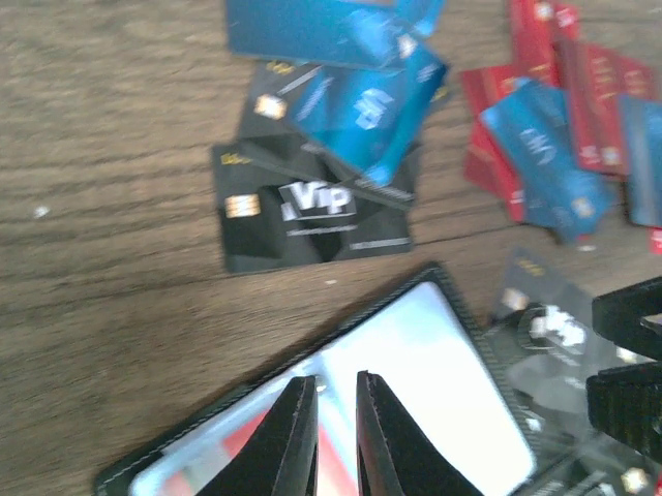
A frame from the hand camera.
What is the vertical displacement of the red credit card at pixel [536, 21] from the gripper axis in the gripper's own frame? Answer: up by 0.10 m
Can you tell me the distance from the gripper's fingers to the blue card at pixel [364, 114]? Answer: 0.14 m
If we only count the gripper's forward direction, how far is the red credit card at pixel [536, 21] from the fingertips? Answer: 0.21 m
What's the sideways correction so the jaws line up with the red credit card at pixel [536, 21]? Answer: right by 0.12 m
